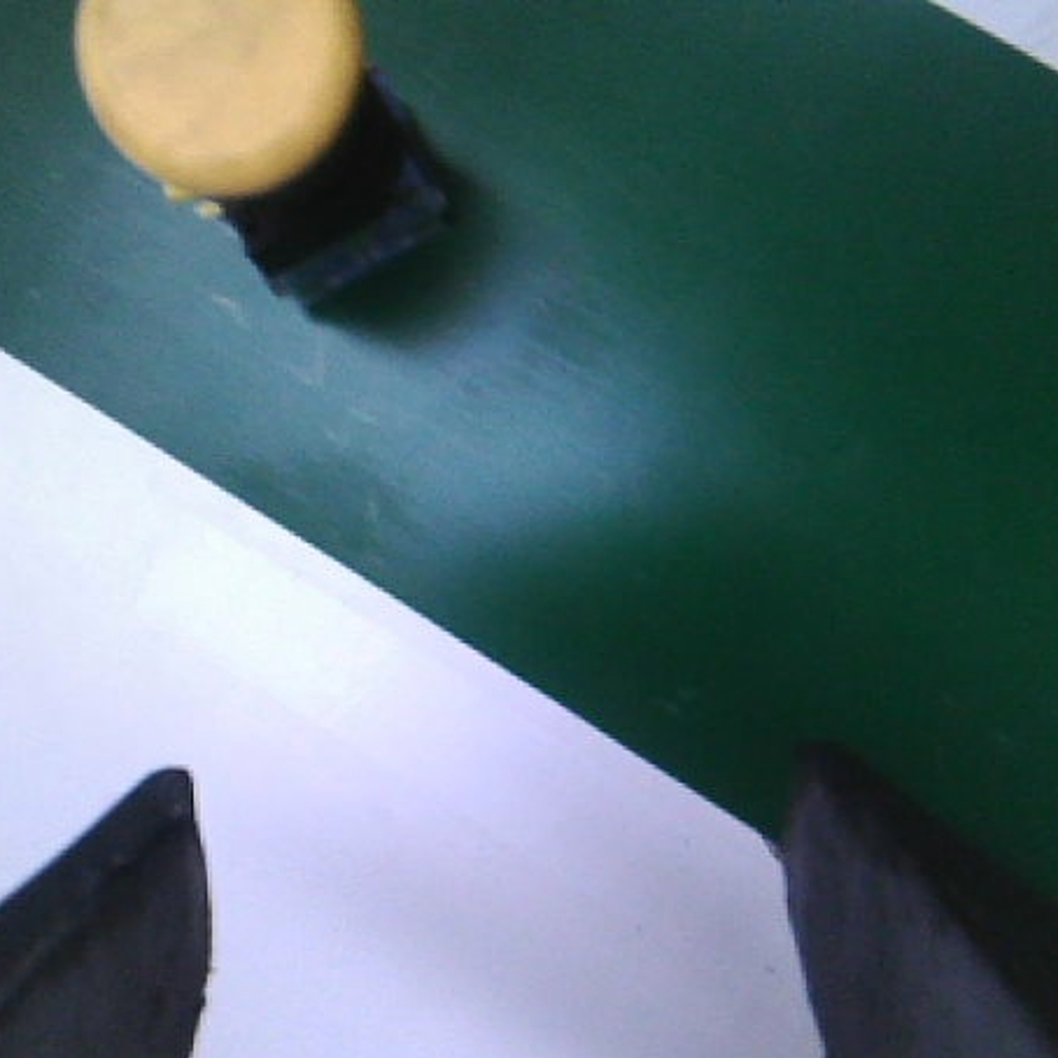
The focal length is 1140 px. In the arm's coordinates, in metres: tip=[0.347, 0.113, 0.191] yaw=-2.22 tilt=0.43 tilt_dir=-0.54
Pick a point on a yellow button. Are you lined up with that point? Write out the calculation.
Yellow button: pixel (224, 94)
Where the gripper would land: (542, 706)
Error right in the image ~ -0.035 m
Error up in the image ~ 0.089 m
Image right, in the arm's axes = (cos(yaw), sin(yaw)) = (cos(-2.22), sin(-2.22)) = (-0.605, -0.797)
Image up, in the arm's axes = (-sin(yaw), cos(yaw)) = (0.797, -0.605)
Move = error right * image right + error up * image up = -0.035 * (-0.605, -0.797) + 0.089 * (0.797, -0.605) = (0.092, -0.026) m
Goal = tip + move = (0.347, 0.113) + (0.092, -0.026) = (0.439, 0.087) m
Distance to move = sqrt(0.092**2 + (-0.026)**2) = 0.096 m
Lined up (within 0.02 m)? 0.096 >= 0.02, so no
